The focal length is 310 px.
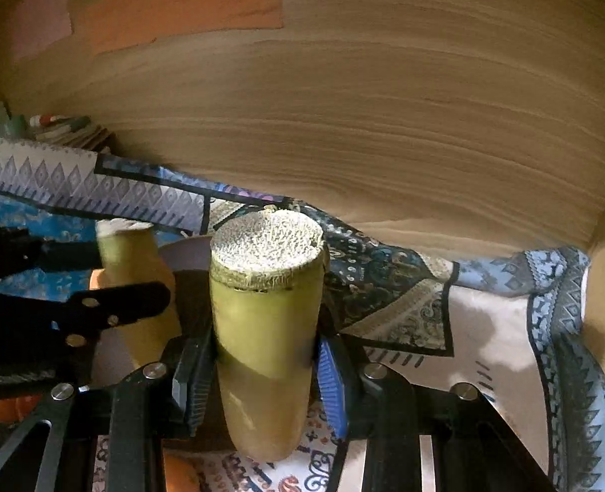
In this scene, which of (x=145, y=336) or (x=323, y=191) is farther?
(x=323, y=191)

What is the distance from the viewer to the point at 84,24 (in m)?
0.197

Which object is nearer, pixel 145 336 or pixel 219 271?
pixel 219 271

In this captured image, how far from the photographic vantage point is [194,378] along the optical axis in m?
0.074

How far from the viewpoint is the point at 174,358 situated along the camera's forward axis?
8.2 cm

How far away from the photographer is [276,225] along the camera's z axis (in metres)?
0.093

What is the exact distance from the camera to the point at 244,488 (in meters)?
0.139

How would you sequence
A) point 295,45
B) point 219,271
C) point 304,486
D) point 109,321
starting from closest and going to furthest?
point 219,271 → point 109,321 → point 304,486 → point 295,45

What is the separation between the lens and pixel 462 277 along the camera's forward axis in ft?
0.761

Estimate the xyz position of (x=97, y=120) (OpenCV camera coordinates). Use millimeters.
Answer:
(-232, -146, 279)

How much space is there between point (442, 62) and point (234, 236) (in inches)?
7.65

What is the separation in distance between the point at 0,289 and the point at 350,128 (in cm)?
40.4

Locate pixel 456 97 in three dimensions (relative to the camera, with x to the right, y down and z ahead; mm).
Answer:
(116, -106, 188)

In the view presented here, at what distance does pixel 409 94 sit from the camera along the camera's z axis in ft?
0.651

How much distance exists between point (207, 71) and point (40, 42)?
10.02 inches

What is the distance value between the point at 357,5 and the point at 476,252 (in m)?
0.231

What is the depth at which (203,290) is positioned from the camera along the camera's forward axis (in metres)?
0.249
